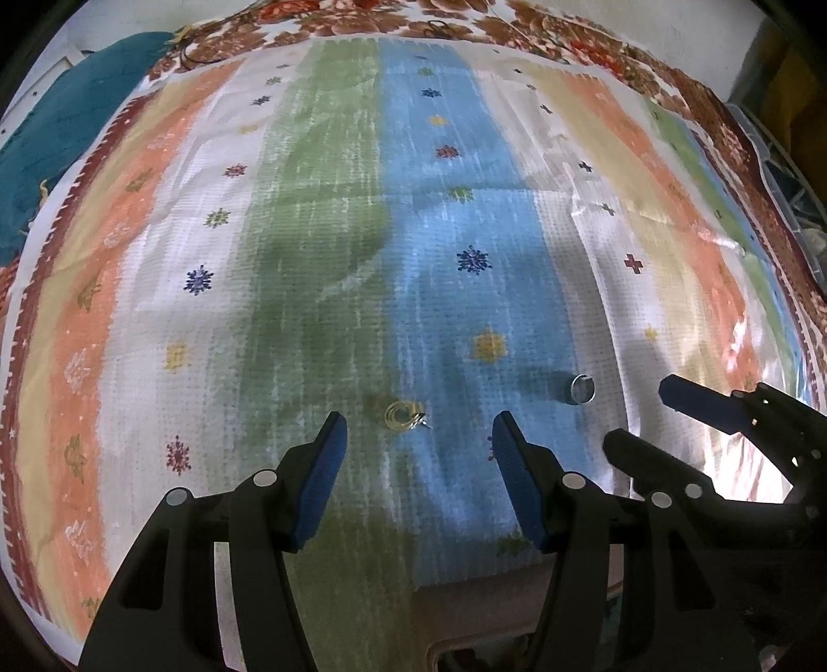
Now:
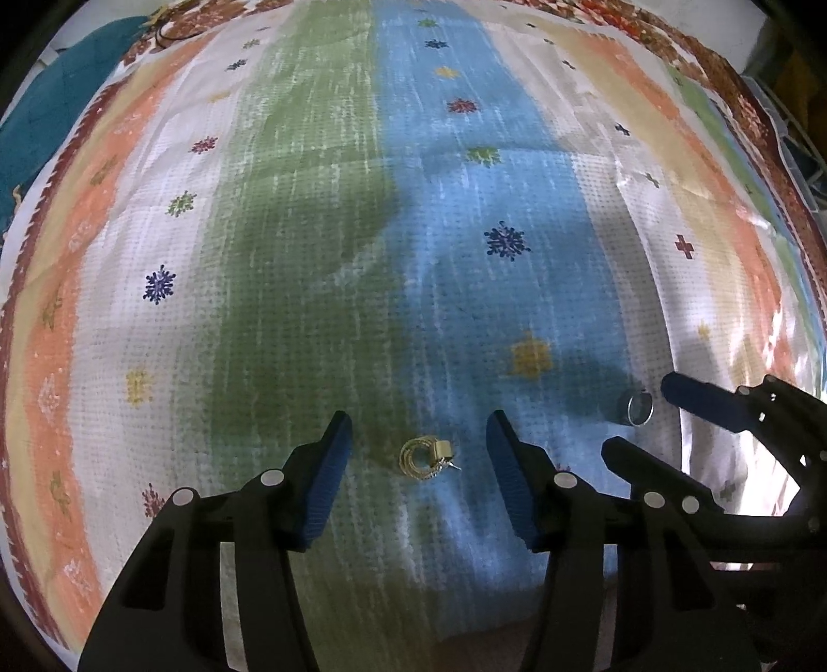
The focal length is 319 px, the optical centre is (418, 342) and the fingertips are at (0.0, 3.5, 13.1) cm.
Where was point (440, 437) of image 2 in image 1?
[416, 402]
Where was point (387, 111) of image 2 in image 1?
[387, 156]
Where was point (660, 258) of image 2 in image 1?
[609, 273]
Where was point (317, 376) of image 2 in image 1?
[326, 353]
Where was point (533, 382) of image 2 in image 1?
[491, 364]
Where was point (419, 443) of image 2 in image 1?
[401, 405]
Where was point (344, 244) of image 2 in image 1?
[350, 259]
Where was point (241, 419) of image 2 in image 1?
[265, 382]
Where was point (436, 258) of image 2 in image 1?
[419, 272]
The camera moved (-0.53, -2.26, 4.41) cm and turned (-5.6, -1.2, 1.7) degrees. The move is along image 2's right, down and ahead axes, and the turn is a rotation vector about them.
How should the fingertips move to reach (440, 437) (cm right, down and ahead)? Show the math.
In image 1: (416, 402)
Lens distortion: small
With the camera's turn undone = (416, 402) rotated by (5.6, 1.2, -1.7) degrees = (424, 370)
Disparity in y = 370 - 437 = -67 px
Pixels from centre = 370 - 342 = 28 px
Depth = (focal length * move down - pixels from centre * move ahead) / disparity = (319 * (-2.26) - 28 * 4.41) / (-67) = (-720.94 - 123.48) / (-67) = -844.42 / (-67) = 12.6 cm
Right of the camera: about 0.9 cm
Down from the camera: about 3.9 cm
Offset = (right, down, depth) - fingertips = (0.9, 3.9, 12.6) - (0.0, 3.5, 13.1) = (0.9, 0.4, -0.5) cm
Between the fingers? yes
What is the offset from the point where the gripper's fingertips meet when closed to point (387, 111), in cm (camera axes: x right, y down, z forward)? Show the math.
In image 1: (387, 156)
Lens distortion: too large to triangulate
Depth: about 16.0 cm
Right of the camera: about -1.9 cm
Down from the camera: about -14.3 cm
Offset = (right, down, depth) - fingertips = (-1.9, -14.3, 16.0) - (0.0, 3.5, 13.1) = (-1.9, -17.8, 2.9) cm
Between the fingers? no
